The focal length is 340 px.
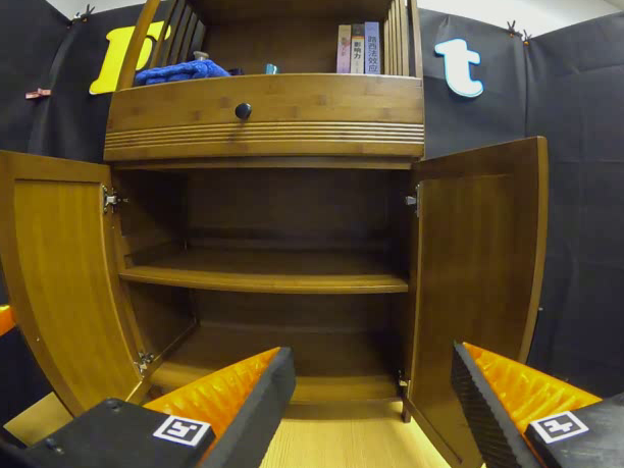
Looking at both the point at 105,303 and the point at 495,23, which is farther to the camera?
the point at 495,23

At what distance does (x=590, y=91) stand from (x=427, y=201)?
978 millimetres

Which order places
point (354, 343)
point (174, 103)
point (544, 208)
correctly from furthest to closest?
1. point (354, 343)
2. point (174, 103)
3. point (544, 208)

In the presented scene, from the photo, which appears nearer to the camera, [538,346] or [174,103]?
[174,103]

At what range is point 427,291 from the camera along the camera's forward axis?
47.3 cm

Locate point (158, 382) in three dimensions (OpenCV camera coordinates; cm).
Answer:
(-34.6, 36.7, 59.0)

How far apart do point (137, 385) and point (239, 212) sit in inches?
22.63

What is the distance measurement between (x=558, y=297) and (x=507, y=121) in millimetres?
798

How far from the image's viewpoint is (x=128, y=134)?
49.1 cm

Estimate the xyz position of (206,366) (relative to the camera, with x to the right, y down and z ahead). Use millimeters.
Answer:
(-264, 361, 703)

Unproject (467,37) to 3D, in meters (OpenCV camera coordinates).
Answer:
(0.600, -0.905, 0.986)

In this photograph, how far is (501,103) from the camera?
102.0cm

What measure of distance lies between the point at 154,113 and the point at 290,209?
0.49 metres

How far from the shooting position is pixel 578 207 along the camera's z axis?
2.763ft

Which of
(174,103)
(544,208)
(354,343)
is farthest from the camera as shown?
(354,343)

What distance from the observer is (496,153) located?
0.27 m

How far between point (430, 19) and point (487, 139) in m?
0.61

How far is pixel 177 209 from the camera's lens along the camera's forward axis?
32.88 inches

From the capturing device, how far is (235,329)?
0.93 meters

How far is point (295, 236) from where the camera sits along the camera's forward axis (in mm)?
900

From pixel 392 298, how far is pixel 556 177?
80.1cm

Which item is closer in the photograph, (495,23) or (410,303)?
(410,303)

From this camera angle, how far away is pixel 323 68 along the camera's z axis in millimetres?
821
